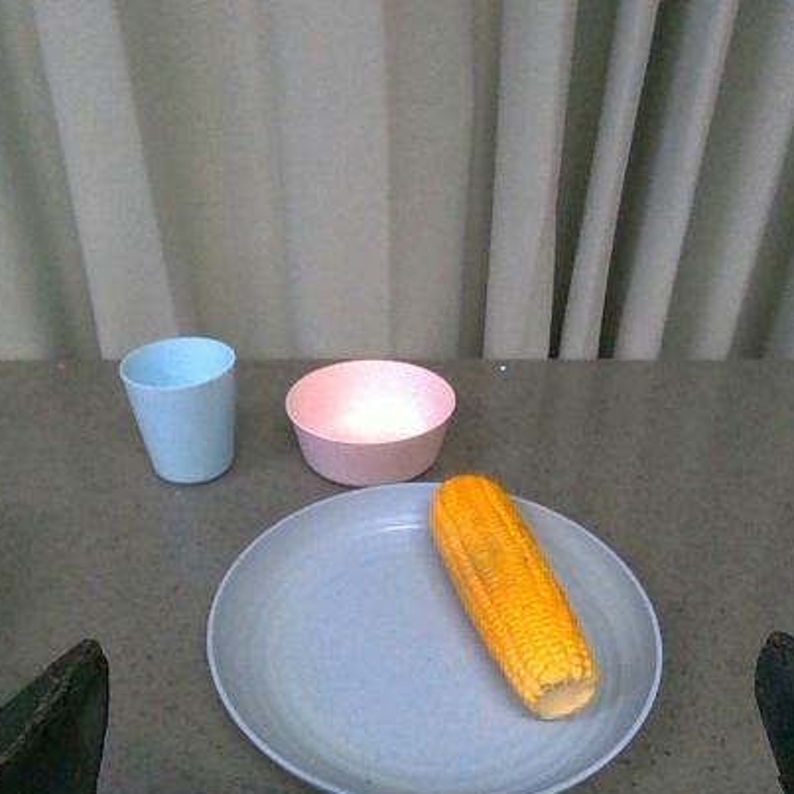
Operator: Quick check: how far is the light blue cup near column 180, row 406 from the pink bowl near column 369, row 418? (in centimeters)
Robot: around 15.9 centimeters
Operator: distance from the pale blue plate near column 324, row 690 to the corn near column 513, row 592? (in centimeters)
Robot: around 10.6 centimeters
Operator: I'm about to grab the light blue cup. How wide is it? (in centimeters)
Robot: around 6.7 centimeters
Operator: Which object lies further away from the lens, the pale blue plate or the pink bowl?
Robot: the pink bowl
